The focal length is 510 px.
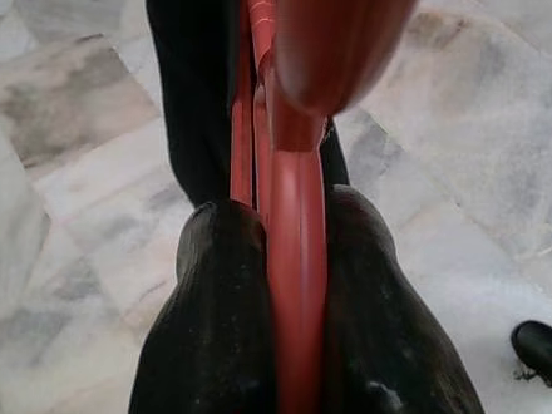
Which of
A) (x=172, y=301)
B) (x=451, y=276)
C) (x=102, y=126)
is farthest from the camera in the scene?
(x=102, y=126)

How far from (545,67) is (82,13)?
0.993 meters

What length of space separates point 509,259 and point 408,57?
434mm

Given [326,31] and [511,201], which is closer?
[326,31]

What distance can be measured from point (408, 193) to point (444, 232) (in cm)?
9.1

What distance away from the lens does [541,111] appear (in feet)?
3.058

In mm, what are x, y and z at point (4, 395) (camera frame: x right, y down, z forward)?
(-482, 336, 875)

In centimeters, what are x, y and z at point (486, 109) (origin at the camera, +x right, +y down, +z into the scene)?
(38.7, -18.0, 95.2)

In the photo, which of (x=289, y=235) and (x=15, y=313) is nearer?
(x=289, y=235)

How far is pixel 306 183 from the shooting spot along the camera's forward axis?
0.072 m

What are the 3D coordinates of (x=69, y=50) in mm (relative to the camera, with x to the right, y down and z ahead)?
(-470, -356, 1116)

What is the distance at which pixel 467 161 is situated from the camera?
3.026 ft

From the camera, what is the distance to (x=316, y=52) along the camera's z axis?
75 mm

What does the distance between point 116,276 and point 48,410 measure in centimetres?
25.3

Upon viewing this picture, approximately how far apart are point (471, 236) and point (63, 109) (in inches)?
33.46

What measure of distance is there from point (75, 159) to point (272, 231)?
103.5 centimetres

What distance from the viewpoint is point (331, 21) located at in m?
0.072

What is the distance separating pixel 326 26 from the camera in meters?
0.073

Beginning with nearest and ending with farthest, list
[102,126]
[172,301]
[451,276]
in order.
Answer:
[172,301]
[451,276]
[102,126]

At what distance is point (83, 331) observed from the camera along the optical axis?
2.932 ft

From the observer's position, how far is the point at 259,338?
5.9cm

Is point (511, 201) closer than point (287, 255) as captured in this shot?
No

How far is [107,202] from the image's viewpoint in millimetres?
971
